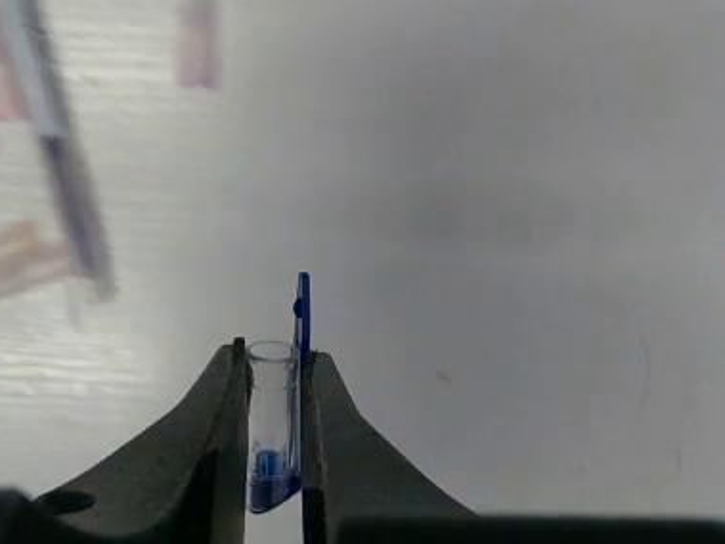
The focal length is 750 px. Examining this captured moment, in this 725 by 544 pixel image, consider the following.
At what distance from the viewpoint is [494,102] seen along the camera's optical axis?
9.44 inches

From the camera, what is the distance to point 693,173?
0.837 ft

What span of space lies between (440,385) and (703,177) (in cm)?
11.1

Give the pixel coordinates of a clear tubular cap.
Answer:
(270, 422)

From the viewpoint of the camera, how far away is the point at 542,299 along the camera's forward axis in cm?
25.8

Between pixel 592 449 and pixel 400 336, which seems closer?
pixel 400 336

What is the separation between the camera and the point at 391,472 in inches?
3.44

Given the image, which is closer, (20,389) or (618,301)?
(20,389)

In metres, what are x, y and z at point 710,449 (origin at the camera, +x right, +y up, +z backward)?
(0.127, -0.065, -0.282)

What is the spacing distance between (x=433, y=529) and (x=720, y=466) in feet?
0.947

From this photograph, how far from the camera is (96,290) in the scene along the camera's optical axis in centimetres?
23.5

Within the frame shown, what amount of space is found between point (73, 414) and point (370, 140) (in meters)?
0.133

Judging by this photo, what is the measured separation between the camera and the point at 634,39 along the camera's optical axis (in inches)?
9.51

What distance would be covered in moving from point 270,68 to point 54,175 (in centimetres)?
7.4

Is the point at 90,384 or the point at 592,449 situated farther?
the point at 592,449

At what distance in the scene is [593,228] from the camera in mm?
255

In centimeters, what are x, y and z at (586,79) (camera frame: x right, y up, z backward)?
(7.1, 6.1, -24.2)

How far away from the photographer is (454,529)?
0.110ft
